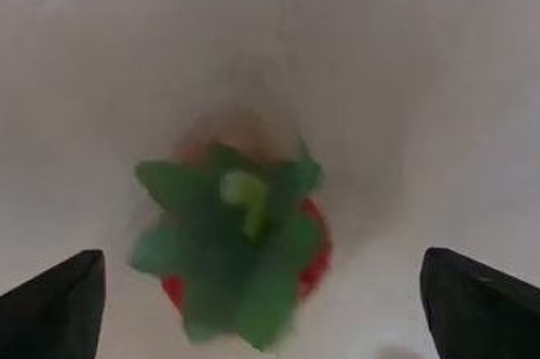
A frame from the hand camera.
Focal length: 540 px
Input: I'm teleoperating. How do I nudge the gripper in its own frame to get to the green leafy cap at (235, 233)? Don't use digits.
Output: Left by zero centimetres, up by one centimetre and back by zero centimetres
